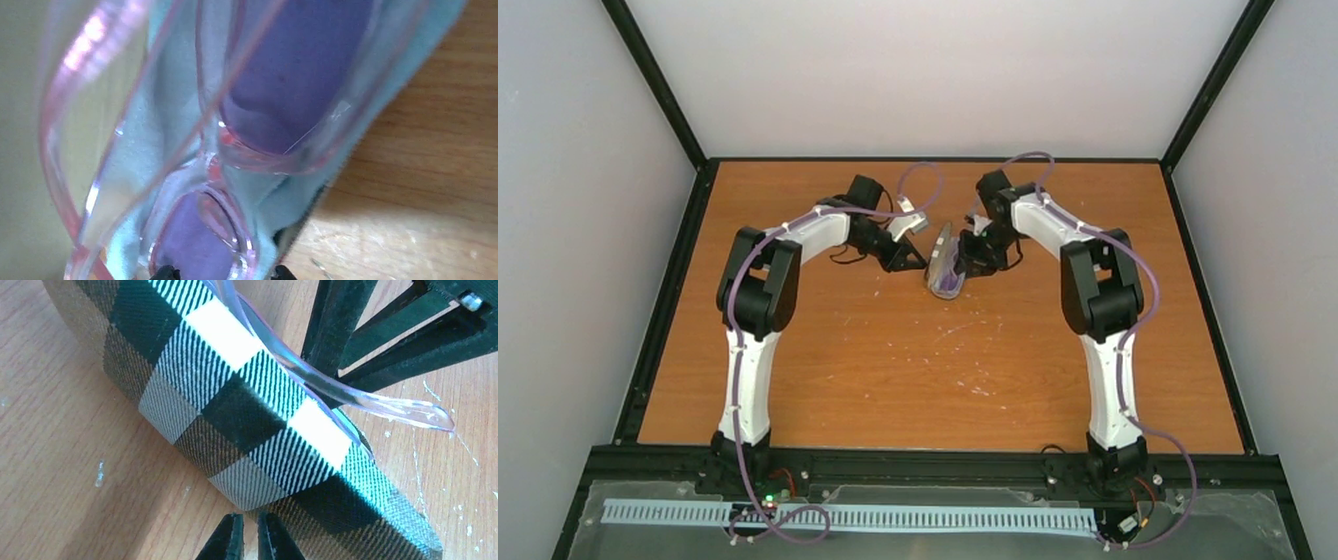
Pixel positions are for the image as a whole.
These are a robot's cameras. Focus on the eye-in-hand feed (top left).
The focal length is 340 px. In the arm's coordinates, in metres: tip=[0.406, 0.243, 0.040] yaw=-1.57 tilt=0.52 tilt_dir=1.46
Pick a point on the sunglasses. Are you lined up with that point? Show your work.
Sunglasses: at (296, 49)
Where the gripper would land: (241, 255)
Error right in the picture ≈ 0.009 m
Error up in the picture ≈ 0.059 m
Picture right, in the arm's axes = (cos(yaw), sin(yaw)) = (cos(-1.57), sin(-1.57)) = (0.001, -1.000)
Picture up, in the arm's axes = (-sin(yaw), cos(yaw)) = (1.000, 0.001)
Move = error right × picture right + error up × picture up = 0.009 × (0.001, -1.000) + 0.059 × (1.000, 0.001) = (0.059, -0.009) m
Goal = tip + move = (0.406, 0.243) + (0.059, -0.009) = (0.465, 0.234) m
Length of the move = √(0.059² + (-0.009)²) = 0.060 m
Lined up (within 0.02 m)? 0.060 ≥ 0.02, so no
